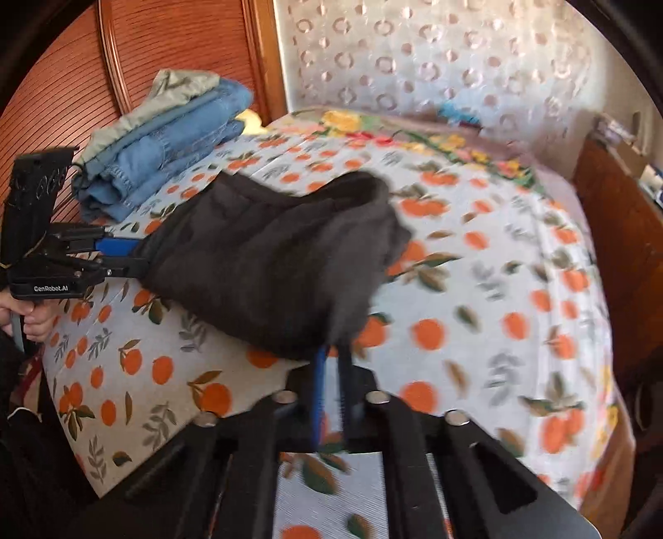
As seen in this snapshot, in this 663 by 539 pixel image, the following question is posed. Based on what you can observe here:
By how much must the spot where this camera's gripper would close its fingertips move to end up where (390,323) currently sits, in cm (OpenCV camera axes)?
(3.1, -1.6, 0.1)

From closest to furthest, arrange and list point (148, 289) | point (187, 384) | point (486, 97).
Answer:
point (187, 384)
point (148, 289)
point (486, 97)

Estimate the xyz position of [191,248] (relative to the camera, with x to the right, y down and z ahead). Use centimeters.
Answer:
(-9.3, -2.3, 15.8)

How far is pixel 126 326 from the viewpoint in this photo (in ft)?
0.450

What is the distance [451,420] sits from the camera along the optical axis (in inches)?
2.54

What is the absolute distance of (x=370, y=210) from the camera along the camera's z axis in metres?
0.143

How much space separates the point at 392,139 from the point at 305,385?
3.281 ft

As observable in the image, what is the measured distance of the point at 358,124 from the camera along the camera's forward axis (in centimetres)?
95.2

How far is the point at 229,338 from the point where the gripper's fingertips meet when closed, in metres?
0.055

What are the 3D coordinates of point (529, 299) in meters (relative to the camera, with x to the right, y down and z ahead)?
(0.130, 0.011, 0.129)

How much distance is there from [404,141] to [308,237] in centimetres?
92.3

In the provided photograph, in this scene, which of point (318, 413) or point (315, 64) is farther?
point (315, 64)

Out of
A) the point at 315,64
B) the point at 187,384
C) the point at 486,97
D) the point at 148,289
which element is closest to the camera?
the point at 187,384

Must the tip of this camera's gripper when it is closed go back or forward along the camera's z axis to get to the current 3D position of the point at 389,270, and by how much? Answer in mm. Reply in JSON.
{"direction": "forward", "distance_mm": 22}

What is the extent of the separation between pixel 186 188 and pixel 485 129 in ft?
6.202

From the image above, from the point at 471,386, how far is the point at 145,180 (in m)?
0.366

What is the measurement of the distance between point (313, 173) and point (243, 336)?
0.172m

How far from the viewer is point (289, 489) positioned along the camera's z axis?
0.082 metres

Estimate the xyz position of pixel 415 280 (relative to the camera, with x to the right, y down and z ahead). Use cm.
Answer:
(5.1, -0.1, 14.6)

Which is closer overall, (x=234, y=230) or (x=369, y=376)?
(x=369, y=376)

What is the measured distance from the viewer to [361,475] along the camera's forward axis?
8.6 cm

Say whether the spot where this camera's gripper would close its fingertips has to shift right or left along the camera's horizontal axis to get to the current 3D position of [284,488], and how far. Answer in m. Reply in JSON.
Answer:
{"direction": "left", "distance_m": 0.020}

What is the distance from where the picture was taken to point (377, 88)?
1.449m

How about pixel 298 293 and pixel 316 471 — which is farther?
pixel 298 293

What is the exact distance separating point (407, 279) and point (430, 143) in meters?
0.934

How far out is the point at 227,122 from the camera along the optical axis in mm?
297

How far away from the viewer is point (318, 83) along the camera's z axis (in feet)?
5.183
